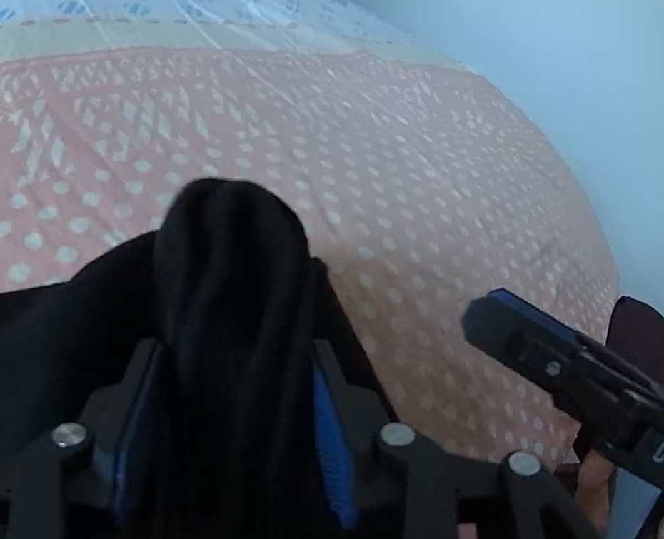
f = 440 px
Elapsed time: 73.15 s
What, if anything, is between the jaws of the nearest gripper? A bunched-up piece of black cloth is between its jaws.
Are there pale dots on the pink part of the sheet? Yes, there are.
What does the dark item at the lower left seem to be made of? It seems to be made of soft fabric.
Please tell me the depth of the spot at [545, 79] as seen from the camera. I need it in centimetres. 116.4 cm
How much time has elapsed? 73.15 s
